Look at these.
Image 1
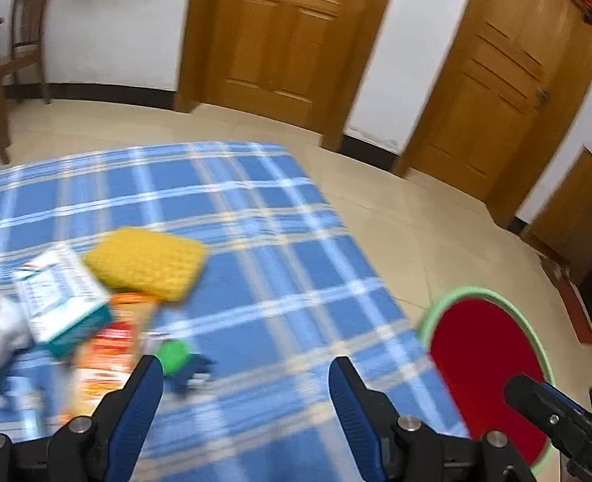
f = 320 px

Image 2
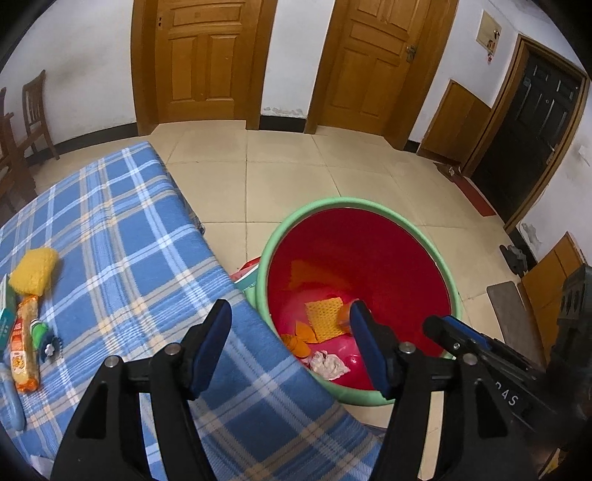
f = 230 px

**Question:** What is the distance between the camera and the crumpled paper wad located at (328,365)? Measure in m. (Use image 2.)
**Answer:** 0.360

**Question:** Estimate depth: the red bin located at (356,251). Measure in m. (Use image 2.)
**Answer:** 0.361

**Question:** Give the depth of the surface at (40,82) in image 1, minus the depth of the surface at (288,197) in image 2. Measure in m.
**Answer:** 0.295

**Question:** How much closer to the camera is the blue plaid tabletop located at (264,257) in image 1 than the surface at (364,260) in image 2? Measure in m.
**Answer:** 0.103

